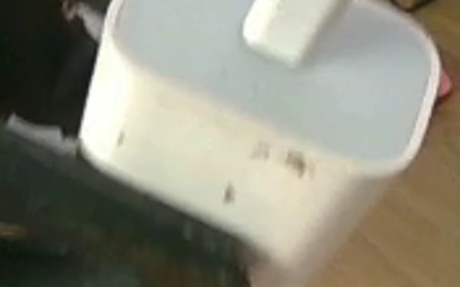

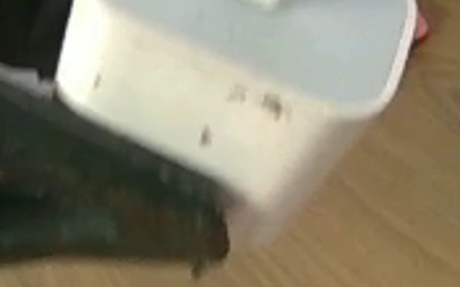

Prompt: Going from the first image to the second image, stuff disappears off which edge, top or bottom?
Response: top

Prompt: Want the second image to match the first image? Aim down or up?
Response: up

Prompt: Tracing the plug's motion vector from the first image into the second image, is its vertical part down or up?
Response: up

